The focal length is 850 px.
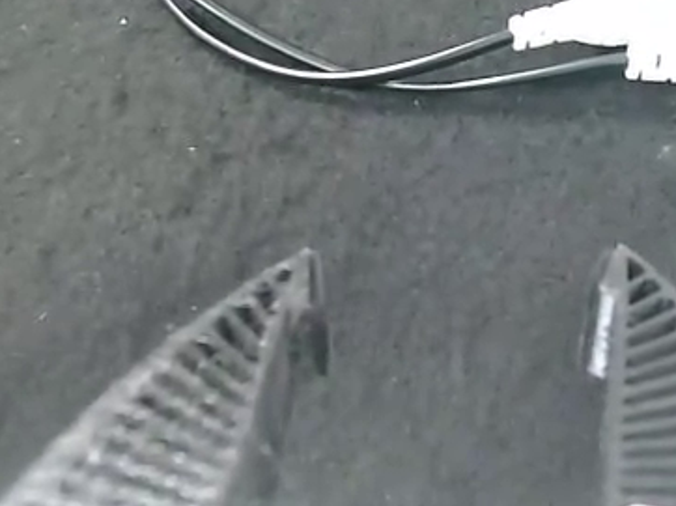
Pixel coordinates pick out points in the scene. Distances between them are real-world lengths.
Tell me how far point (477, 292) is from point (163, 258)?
0.076m

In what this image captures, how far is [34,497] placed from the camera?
0.090 m

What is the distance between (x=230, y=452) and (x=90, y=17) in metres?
0.172

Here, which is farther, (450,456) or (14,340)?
(14,340)

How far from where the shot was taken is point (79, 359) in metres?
0.205

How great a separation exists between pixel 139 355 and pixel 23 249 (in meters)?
0.042

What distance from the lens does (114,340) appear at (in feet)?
0.674

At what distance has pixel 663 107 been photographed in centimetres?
20.4

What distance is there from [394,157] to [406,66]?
0.024 metres

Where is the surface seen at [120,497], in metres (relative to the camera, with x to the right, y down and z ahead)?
(-0.022, 0.024, 0.090)

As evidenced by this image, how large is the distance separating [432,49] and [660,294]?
11.5 cm

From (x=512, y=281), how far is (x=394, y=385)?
0.119ft

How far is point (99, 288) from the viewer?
210mm

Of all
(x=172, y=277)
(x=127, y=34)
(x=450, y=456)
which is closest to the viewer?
(x=450, y=456)

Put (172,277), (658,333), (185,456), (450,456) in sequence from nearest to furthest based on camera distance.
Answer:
(185,456) < (658,333) < (450,456) < (172,277)

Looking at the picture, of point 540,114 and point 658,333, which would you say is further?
point 540,114

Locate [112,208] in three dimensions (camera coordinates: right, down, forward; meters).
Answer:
(-0.056, -0.011, 0.216)

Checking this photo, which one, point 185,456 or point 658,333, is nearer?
point 185,456

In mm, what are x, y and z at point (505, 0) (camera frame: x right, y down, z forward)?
(45, -67, 220)

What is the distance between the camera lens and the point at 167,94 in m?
0.224

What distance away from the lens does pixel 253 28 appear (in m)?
0.225

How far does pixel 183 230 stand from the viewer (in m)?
0.211

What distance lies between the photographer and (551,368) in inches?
7.47
